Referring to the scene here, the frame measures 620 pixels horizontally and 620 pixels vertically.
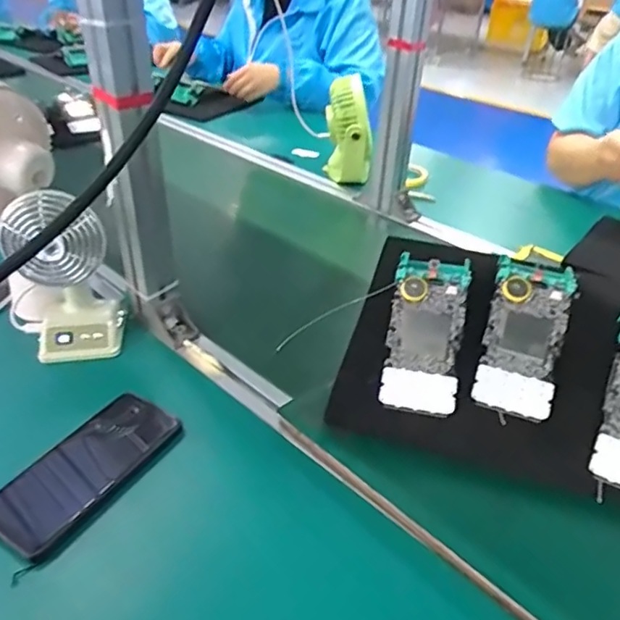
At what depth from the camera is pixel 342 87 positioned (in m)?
1.008

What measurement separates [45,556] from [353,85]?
0.831 meters

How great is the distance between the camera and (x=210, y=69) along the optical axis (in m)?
1.675

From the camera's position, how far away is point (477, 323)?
1.741 feet

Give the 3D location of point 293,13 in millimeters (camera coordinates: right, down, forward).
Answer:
(-42, -762, 1441)

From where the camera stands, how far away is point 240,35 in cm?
169.1

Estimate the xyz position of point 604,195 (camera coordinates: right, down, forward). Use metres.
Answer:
(0.547, -0.212, 1.042)

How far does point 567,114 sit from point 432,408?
804mm

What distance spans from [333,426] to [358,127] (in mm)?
607

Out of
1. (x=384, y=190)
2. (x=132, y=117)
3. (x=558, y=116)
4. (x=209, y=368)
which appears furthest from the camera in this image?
(x=558, y=116)

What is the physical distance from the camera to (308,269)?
0.994 m

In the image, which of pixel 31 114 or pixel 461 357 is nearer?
pixel 461 357

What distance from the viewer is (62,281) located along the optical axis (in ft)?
1.818

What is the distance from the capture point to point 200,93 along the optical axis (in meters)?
1.395

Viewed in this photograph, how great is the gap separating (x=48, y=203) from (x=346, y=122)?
0.574m

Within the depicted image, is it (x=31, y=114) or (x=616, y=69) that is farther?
(x=616, y=69)

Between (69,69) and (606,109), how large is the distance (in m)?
1.349

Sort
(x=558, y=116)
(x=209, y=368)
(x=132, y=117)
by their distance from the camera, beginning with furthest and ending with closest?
1. (x=558, y=116)
2. (x=209, y=368)
3. (x=132, y=117)

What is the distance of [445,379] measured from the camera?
51.1 centimetres

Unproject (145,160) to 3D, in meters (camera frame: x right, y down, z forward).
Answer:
(-0.168, -0.153, 0.573)

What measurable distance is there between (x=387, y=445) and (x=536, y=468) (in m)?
0.125

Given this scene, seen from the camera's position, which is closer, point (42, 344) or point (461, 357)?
point (461, 357)

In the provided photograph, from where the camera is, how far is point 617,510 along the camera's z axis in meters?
0.440
